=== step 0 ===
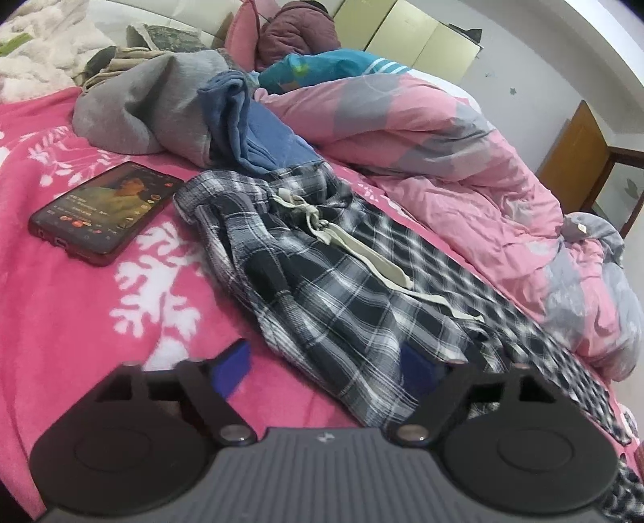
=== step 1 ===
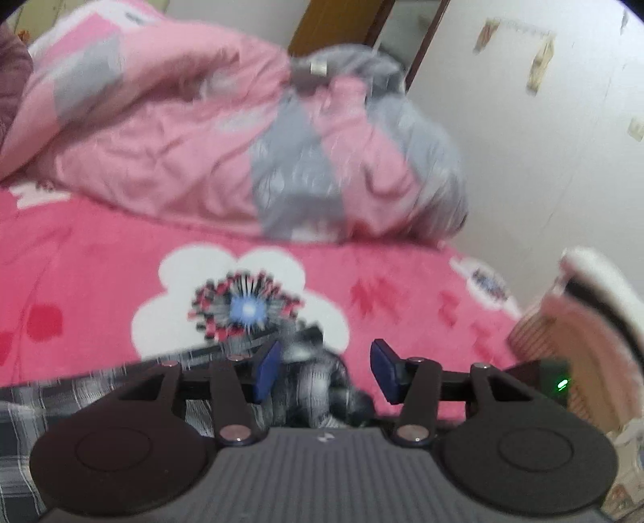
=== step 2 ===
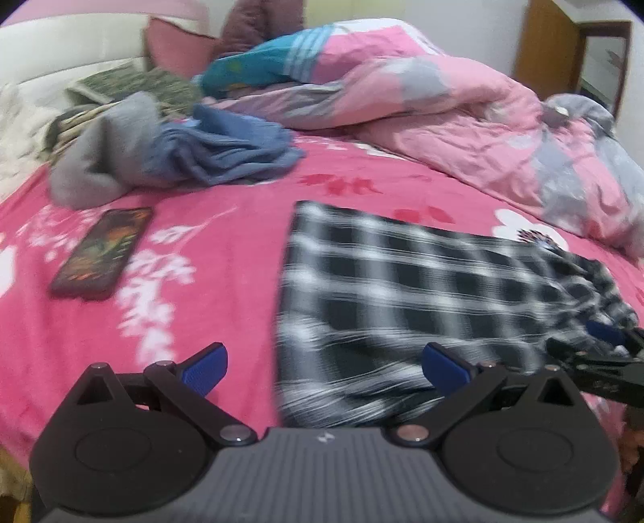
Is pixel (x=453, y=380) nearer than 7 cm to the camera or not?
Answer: No
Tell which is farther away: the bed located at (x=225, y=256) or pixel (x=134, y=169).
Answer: Pixel (x=134, y=169)
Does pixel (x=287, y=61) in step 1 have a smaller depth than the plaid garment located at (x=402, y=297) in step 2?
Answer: No
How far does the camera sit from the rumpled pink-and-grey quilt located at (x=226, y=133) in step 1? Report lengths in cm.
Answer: 46.5 cm
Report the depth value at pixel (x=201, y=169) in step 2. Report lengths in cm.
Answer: 37.8 cm
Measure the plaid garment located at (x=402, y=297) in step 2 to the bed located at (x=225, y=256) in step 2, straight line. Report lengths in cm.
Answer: 16.8 cm
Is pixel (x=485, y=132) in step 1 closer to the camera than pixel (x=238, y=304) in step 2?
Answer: No
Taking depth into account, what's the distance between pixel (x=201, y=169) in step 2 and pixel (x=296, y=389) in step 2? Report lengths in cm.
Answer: 33.5 cm
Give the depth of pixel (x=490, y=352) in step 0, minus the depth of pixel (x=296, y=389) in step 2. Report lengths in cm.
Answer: 12.6 cm
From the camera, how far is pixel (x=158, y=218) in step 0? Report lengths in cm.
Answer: 20.7 cm
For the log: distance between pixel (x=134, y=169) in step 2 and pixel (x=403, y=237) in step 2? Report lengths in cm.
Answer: 36.5 cm
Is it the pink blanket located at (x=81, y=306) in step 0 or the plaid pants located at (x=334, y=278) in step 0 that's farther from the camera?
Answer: The plaid pants
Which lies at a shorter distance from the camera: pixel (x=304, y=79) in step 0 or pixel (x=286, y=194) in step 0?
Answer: Pixel (x=286, y=194) in step 0
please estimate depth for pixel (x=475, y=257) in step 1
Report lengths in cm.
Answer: 136.9 cm
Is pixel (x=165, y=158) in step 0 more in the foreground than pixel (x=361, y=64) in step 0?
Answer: Yes
